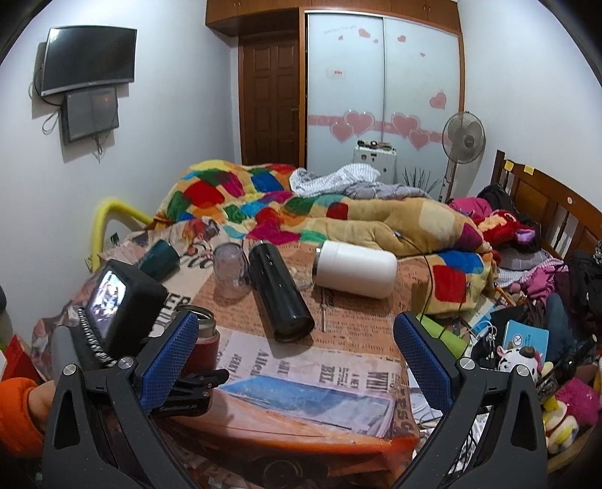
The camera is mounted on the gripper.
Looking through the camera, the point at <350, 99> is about 174.0 cm away.
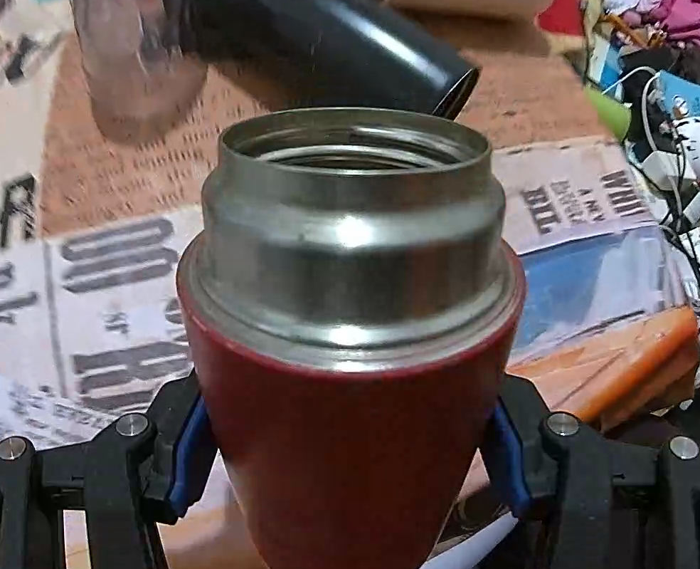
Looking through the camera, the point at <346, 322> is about 6.2 cm away.
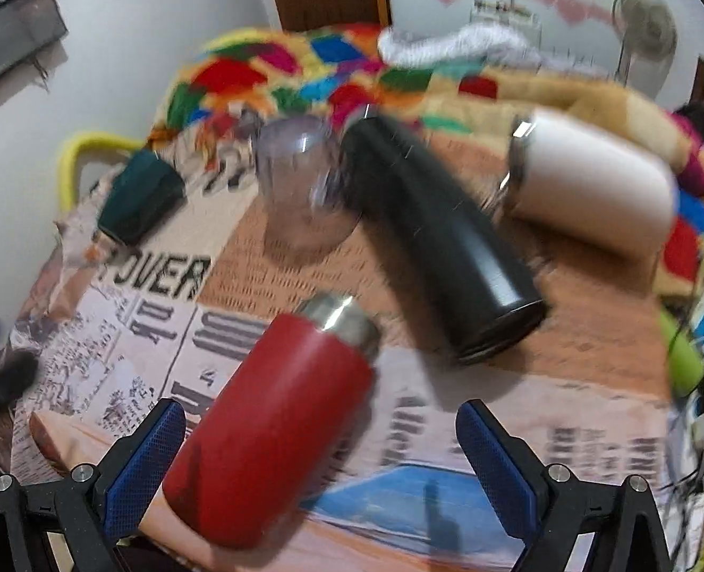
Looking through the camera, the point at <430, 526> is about 13.0 cm away.
